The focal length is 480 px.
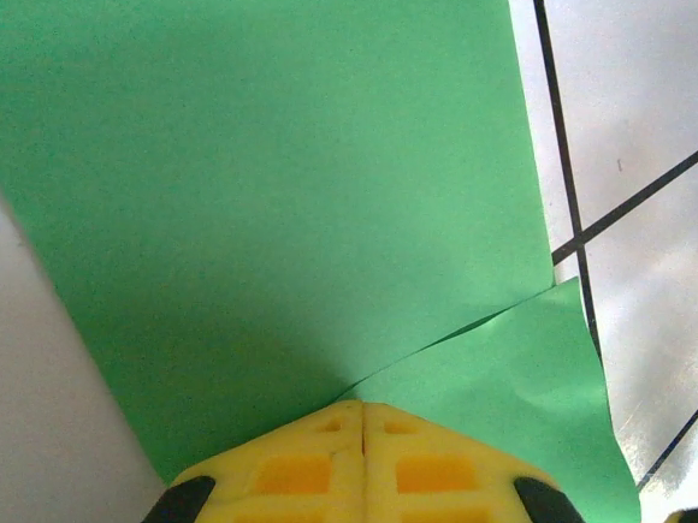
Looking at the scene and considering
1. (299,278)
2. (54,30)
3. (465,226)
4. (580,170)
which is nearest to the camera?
(54,30)

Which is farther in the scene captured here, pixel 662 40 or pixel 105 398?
pixel 662 40

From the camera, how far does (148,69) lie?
0.222 feet

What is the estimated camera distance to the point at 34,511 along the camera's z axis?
0.07 metres

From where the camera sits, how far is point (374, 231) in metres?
0.09

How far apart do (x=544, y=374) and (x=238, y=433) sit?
8.4 centimetres

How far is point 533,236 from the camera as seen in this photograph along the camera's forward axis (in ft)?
0.39

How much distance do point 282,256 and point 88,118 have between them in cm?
3.6

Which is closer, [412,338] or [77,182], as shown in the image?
[77,182]

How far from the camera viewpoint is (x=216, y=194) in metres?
0.07

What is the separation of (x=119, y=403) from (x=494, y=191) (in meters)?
0.09

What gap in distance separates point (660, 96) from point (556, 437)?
10.8 centimetres

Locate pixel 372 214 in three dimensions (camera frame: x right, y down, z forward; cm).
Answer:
(0.5, -0.9, 9.2)

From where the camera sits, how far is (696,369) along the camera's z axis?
0.18 m

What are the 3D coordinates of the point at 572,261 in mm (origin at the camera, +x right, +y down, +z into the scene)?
(61, 0, 130)

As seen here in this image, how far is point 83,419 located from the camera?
0.225 ft

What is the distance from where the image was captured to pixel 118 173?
6.7 centimetres

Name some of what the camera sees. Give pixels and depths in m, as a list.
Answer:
- paper (267, 179): 0.079 m
